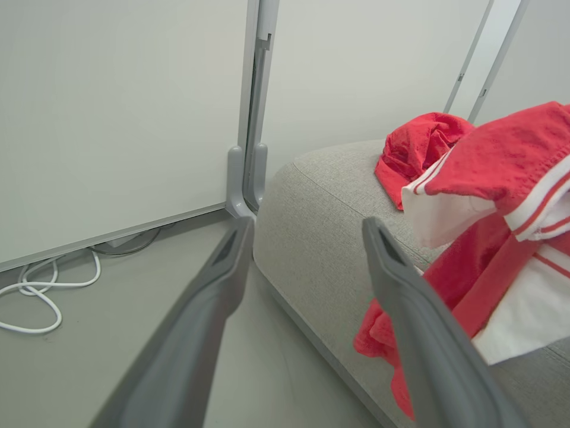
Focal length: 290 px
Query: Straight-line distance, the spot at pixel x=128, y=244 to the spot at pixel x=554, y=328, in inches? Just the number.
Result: 31.4
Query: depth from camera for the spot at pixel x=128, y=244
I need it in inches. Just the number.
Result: 29.3
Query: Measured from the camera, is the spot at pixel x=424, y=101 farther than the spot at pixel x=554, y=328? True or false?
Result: True
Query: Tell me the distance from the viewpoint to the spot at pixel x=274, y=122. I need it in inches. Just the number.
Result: 30.0
